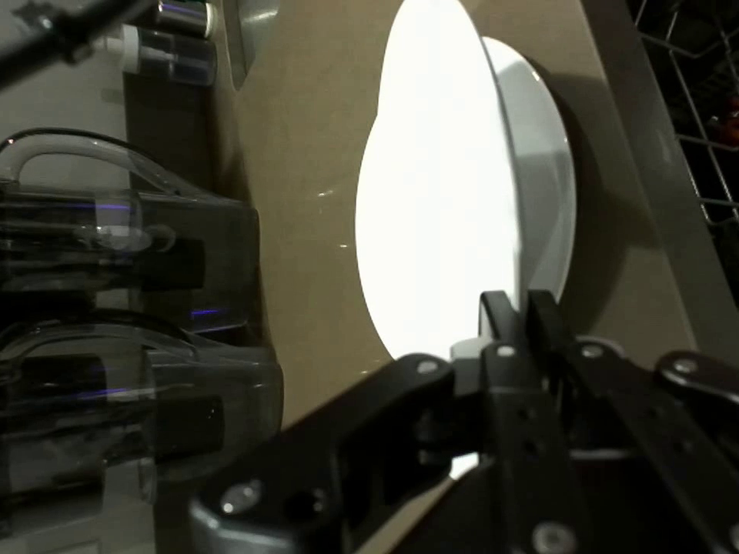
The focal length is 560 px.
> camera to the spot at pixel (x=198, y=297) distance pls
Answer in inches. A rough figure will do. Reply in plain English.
Roughly 26 inches.
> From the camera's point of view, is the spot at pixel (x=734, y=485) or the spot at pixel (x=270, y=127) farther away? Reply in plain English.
The spot at pixel (x=270, y=127) is the farther one.
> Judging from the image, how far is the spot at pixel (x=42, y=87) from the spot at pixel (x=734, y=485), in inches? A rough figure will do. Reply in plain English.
I'd say 36 inches.
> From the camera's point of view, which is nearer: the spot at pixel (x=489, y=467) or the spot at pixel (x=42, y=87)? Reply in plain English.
That's the spot at pixel (x=489, y=467).
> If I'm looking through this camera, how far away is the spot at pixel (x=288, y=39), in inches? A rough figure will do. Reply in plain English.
Close to 23 inches.
